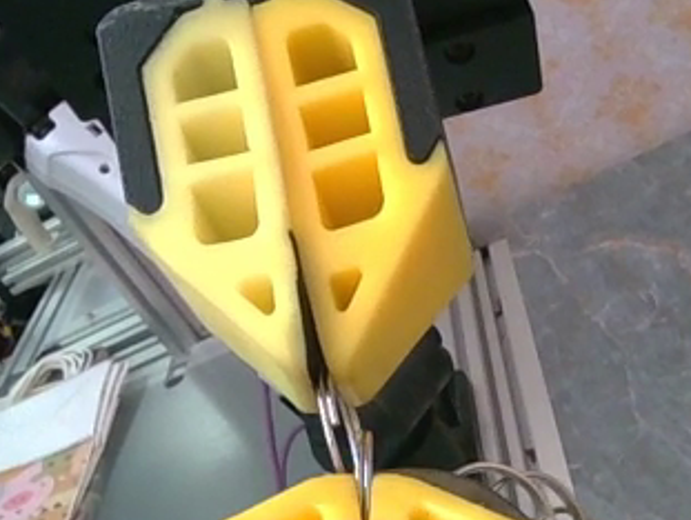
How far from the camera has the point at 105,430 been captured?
794 millimetres

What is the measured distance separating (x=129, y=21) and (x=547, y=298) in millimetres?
547

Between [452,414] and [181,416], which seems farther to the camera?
[181,416]

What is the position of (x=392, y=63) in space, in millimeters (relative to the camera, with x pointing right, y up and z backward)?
(7, 30, -133)

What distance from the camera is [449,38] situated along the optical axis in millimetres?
179

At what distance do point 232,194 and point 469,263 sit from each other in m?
0.04

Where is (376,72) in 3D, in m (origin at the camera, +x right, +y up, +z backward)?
(0.005, 0.029, -0.133)

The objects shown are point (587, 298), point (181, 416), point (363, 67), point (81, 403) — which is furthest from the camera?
point (81, 403)

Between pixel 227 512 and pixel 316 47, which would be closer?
pixel 316 47

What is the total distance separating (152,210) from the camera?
0.439 feet

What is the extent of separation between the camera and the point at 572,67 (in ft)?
2.38

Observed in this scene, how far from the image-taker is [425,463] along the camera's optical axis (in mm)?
497

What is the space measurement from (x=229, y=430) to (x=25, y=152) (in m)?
0.34

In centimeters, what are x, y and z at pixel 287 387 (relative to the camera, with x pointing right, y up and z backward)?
(-0.9, -1.9, -13.1)

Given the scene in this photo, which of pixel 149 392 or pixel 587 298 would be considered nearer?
pixel 587 298

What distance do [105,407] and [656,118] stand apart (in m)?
0.56

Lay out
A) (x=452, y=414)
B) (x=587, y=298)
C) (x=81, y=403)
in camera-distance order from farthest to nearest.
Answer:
(x=81, y=403), (x=587, y=298), (x=452, y=414)

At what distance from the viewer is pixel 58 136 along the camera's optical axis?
0.45 m

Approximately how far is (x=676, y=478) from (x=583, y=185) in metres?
0.32

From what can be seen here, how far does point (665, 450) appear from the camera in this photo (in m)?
0.50

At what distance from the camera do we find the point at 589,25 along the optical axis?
70.6 cm

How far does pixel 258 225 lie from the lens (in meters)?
0.14

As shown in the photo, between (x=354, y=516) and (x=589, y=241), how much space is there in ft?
2.06
